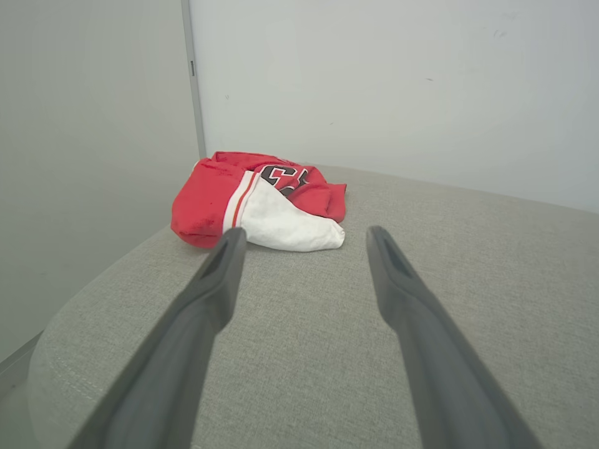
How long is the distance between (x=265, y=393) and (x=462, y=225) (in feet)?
0.99

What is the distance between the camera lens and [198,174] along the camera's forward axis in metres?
0.35

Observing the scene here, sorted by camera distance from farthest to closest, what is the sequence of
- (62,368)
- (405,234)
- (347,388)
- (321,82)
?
(321,82) > (405,234) > (62,368) > (347,388)

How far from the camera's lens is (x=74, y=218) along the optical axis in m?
0.63

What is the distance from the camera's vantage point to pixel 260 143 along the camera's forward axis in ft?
2.78

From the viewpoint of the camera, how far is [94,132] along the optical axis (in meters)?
0.62

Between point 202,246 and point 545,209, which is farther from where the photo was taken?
point 545,209

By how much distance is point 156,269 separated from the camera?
33.6 centimetres

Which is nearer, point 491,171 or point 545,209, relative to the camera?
point 545,209

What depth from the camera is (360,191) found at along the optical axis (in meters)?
0.47

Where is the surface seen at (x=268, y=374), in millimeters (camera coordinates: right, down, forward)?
(-23, 111, 230)

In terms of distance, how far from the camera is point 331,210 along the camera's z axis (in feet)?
1.29

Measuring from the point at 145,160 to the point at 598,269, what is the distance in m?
0.85

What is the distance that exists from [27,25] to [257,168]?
0.46m

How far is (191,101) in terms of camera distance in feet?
2.72

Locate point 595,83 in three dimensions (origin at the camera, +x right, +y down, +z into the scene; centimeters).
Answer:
(53.7, -25.7, 49.2)

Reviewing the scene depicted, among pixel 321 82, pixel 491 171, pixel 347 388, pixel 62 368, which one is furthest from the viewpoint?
pixel 321 82

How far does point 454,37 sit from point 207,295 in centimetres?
69.1

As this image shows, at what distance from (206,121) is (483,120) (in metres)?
0.72

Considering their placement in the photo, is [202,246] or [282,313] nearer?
[282,313]

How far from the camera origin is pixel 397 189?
1.567 ft

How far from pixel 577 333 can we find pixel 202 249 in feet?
1.20

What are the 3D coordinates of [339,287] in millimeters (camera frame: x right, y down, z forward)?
(38, 60, 290)
